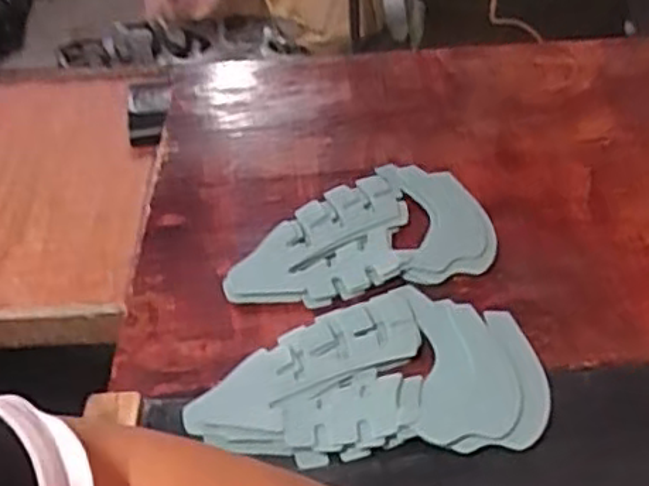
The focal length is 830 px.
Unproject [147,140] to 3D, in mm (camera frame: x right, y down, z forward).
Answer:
(-232, -135, 1103)

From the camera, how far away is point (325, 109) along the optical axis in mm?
785

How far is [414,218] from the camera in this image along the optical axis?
0.650 meters

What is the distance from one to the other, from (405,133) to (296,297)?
0.201m

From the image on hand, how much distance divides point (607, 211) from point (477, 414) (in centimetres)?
23.6

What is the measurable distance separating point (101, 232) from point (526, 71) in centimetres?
52.3

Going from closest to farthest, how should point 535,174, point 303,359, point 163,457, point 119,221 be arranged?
point 163,457
point 303,359
point 535,174
point 119,221

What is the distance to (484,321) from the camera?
57.6cm

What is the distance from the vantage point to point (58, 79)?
125.1cm

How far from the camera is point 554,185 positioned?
684 millimetres

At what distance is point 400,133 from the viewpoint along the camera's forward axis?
0.726 m

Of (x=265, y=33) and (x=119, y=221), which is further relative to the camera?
(x=265, y=33)

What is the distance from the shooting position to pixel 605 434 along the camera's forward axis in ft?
1.607

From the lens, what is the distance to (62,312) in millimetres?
919

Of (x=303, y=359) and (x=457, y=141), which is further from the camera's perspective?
(x=457, y=141)

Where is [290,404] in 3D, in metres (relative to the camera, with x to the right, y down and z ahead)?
(-0.021, 0.101, 0.521)

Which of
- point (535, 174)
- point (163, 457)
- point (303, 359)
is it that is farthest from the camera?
point (535, 174)

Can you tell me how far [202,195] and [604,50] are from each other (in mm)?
434

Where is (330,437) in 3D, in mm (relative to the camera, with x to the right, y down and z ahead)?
(3, 117, 501)

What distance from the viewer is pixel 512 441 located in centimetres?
48.8

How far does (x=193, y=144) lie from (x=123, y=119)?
16.64 inches

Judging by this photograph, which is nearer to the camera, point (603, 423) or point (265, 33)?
point (603, 423)

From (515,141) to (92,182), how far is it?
1.808 feet
